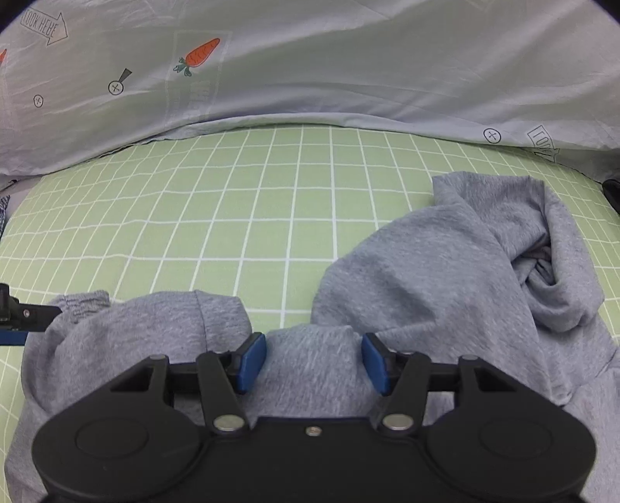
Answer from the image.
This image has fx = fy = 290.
| the spot at (212, 361) distance from lens (cm) | 8.5 |
| the spot at (460, 81) depth (cm) | 31.4 |
| the spot at (234, 49) to the green checked sheet at (233, 217) straight line (cm) | 24.1 |
| pixel of the grey sweatshirt | (426, 271) |
